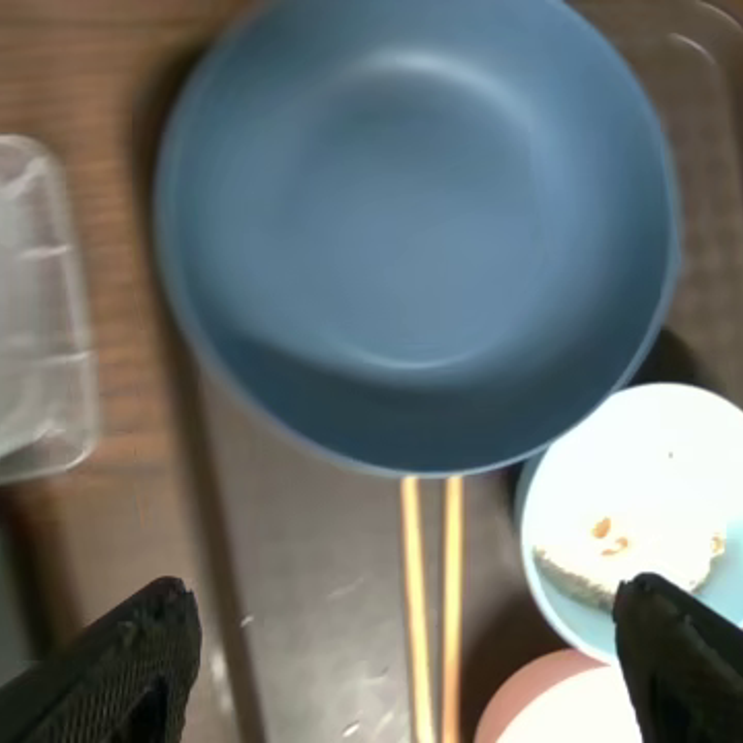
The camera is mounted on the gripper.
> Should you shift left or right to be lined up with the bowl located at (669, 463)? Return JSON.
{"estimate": "right"}
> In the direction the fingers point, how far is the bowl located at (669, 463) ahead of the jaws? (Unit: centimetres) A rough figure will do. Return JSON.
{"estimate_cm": 19}
